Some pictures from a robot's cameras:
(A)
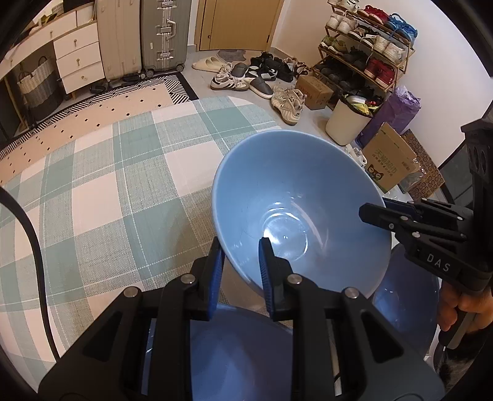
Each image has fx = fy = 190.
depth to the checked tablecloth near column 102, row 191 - 0.24 m.
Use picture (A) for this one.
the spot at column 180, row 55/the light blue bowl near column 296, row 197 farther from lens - The spot at column 180, row 55.
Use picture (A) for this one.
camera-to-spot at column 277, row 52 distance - 2.20 m.
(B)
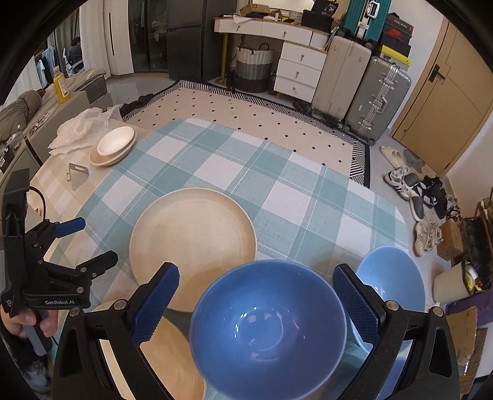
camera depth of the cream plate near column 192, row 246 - 0.31 m.
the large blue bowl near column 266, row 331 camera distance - 0.24 m.
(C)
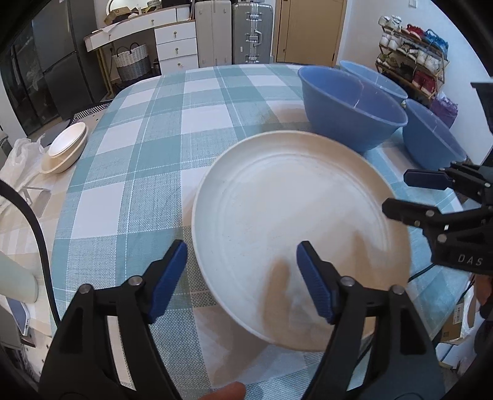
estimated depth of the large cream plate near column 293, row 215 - 0.20 m.
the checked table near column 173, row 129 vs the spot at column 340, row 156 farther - The checked table near column 173, row 129.
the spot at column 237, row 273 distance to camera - 0.16 m.
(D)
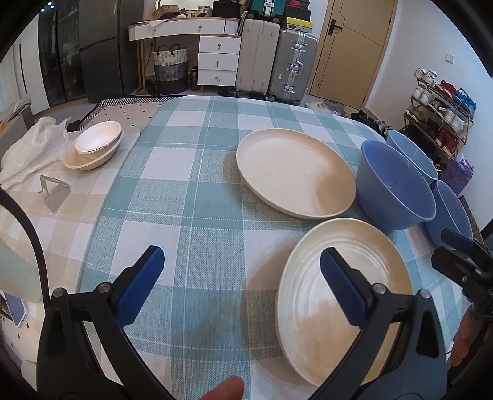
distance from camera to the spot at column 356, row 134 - 0.56 m.
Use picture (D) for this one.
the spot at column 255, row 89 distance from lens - 1.92 m.
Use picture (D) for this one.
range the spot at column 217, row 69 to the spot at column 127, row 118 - 1.07 m.
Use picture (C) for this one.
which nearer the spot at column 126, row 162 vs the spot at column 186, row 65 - The spot at column 126, row 162.
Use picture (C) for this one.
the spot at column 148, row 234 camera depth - 0.20 m.
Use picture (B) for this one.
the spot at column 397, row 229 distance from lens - 0.39 m.
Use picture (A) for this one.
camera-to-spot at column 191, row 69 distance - 1.63 m.
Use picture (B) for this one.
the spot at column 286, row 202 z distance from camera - 0.38 m.
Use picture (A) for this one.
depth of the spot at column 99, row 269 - 0.18 m.
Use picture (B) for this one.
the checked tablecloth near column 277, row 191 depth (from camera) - 0.39 m.
